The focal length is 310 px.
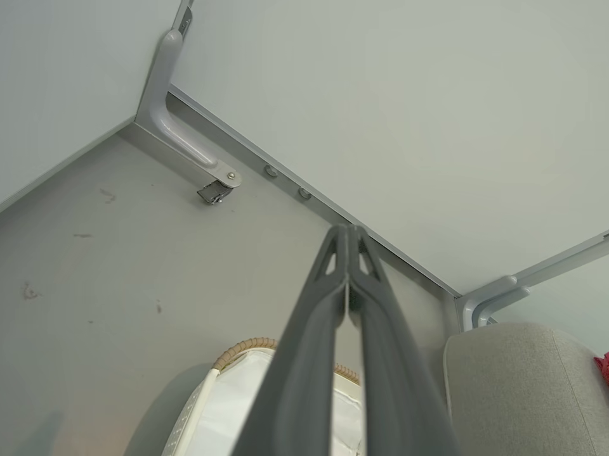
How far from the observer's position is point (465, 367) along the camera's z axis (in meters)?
0.575

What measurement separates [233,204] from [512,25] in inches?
23.54

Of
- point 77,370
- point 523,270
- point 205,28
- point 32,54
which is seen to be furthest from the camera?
point 523,270

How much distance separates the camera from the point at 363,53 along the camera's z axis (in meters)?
0.510

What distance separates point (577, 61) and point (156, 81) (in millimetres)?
674

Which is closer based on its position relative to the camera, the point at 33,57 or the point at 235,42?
the point at 33,57

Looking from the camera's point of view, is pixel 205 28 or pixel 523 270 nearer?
pixel 205 28

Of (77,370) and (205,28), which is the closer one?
(77,370)

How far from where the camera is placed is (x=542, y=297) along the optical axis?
2.665 feet

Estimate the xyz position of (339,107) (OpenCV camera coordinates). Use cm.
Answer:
(6.8, -23.5, 58.6)

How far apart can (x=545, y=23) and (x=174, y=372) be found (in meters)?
0.762

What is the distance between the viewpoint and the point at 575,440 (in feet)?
1.289

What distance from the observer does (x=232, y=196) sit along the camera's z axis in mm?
690

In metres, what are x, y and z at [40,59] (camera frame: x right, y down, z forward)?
(-0.238, -0.152, 0.284)

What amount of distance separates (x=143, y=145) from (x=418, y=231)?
2.083 feet

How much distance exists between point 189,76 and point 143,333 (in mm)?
475

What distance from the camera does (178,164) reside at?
648 mm

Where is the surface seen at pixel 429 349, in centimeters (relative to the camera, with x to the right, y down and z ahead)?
(32.9, 32.3, 79.0)

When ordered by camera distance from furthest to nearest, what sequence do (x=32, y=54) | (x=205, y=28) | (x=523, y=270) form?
(x=523, y=270), (x=205, y=28), (x=32, y=54)

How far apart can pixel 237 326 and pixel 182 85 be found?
485 millimetres

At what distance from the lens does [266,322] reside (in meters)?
0.581

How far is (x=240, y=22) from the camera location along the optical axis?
0.526m

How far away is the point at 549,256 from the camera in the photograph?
71.1cm
